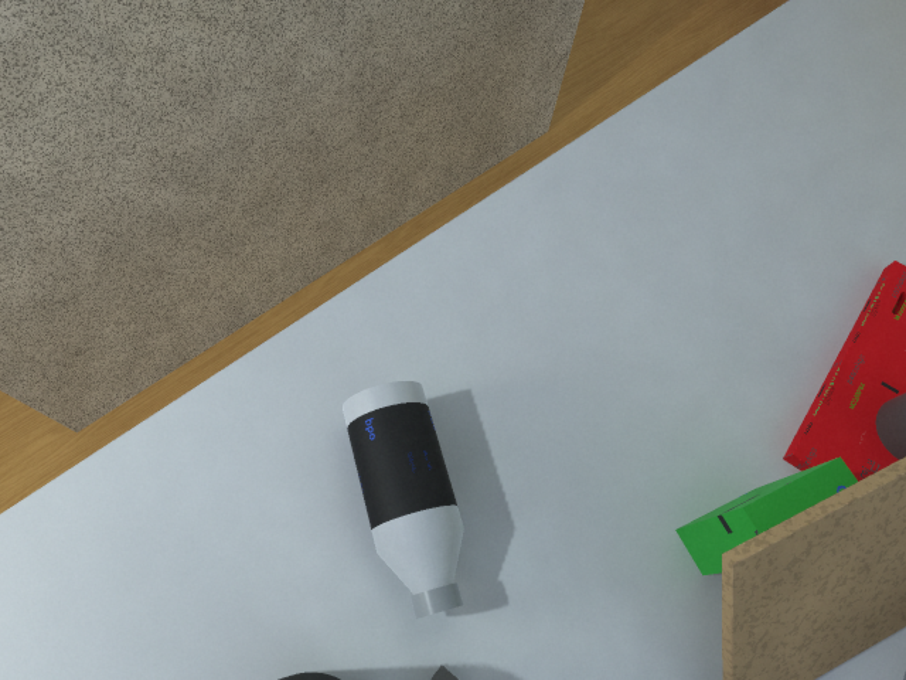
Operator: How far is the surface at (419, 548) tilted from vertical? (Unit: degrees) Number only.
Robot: 60
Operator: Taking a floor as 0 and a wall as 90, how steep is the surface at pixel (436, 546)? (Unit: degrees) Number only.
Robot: 34
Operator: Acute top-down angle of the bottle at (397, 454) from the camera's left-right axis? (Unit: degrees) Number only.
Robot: 73
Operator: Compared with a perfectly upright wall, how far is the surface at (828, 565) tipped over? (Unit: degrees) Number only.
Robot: 37
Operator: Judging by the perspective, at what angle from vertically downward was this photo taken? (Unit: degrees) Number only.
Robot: 23
